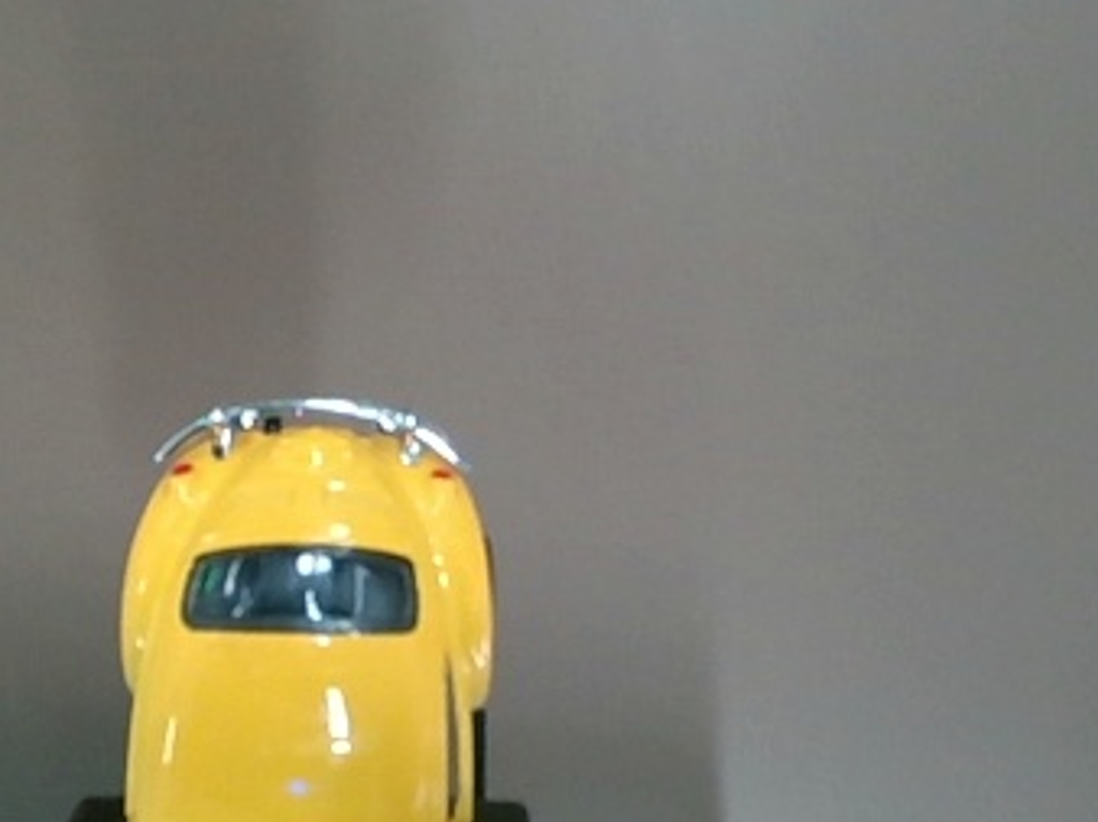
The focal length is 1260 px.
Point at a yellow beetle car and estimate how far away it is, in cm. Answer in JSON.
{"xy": [306, 576], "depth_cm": 15.1}
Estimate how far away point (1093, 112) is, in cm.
29.8
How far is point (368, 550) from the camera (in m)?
0.153
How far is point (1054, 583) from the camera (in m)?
0.310
